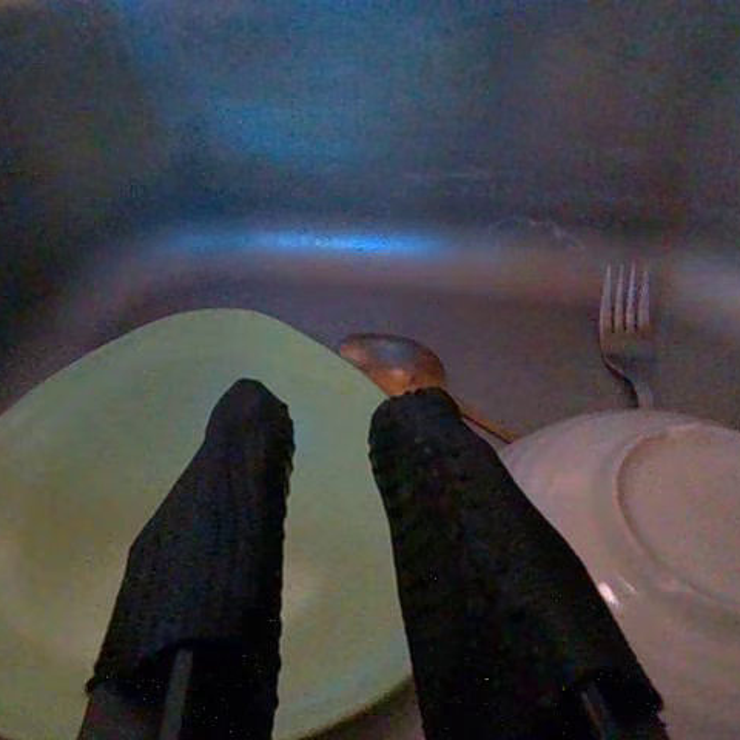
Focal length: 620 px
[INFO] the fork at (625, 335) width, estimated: 2.5 centimeters
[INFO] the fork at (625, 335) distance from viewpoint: 31.9 centimeters
